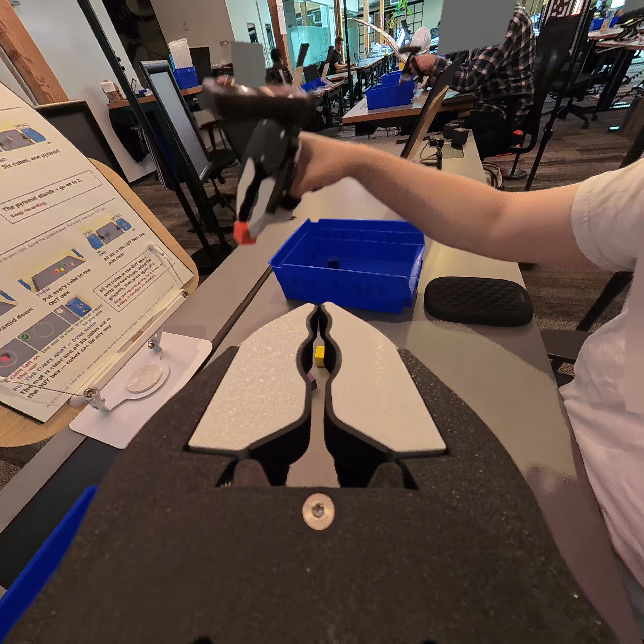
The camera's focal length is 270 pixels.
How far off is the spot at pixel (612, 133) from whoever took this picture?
about 304.1 cm
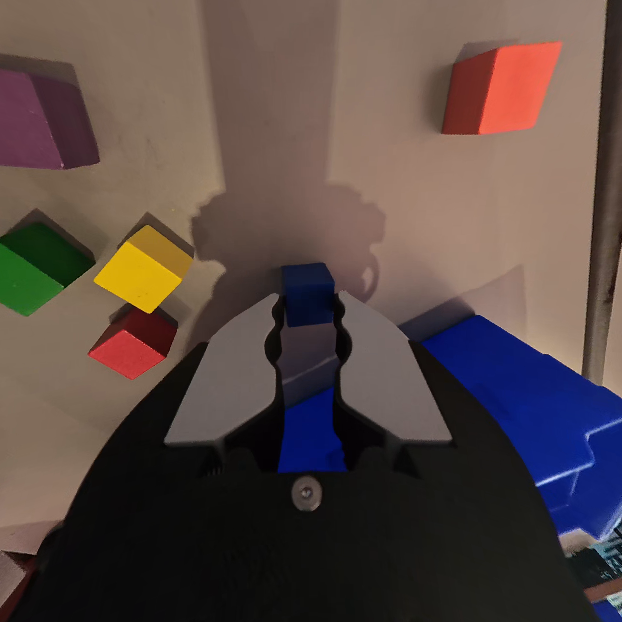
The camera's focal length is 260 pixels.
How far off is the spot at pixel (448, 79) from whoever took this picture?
about 11.3 cm
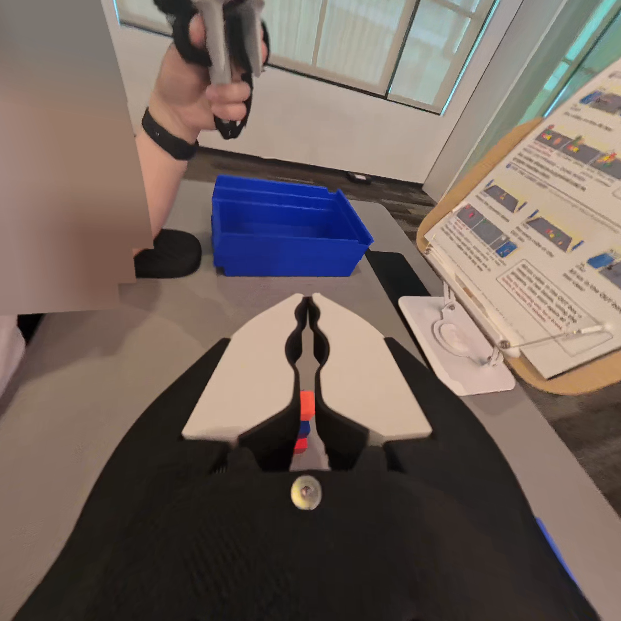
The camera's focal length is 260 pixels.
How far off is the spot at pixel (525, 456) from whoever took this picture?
about 39.4 cm
